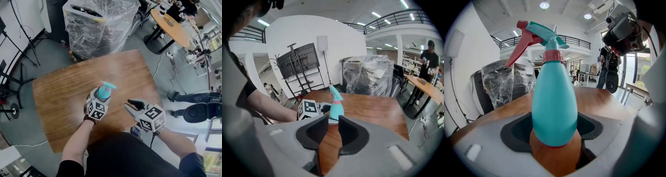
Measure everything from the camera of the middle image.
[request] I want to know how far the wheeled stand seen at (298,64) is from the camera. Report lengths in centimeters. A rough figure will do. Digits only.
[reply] 114
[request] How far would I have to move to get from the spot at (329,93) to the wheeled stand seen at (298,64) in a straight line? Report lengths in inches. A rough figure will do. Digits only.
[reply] 48
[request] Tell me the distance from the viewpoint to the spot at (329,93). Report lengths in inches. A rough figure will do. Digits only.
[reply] 23
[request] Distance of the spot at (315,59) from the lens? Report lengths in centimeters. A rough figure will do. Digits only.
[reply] 127
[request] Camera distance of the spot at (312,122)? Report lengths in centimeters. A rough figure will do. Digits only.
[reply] 7
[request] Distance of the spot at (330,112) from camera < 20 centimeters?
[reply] no
